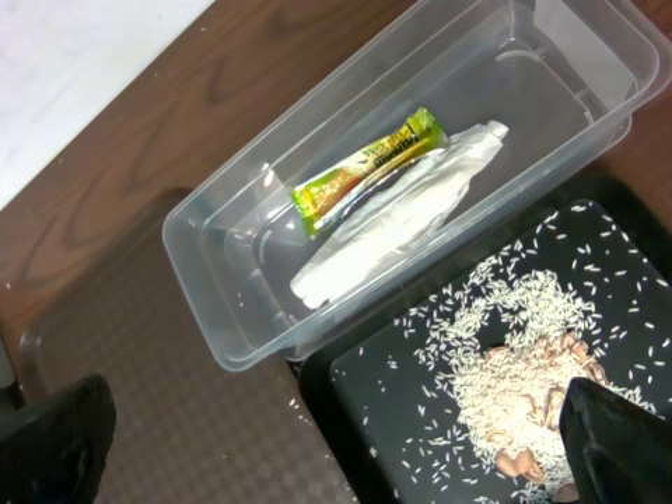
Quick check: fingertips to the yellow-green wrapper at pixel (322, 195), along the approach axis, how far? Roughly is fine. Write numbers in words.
Twenty-nine centimetres
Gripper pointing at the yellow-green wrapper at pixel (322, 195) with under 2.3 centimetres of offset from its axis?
No
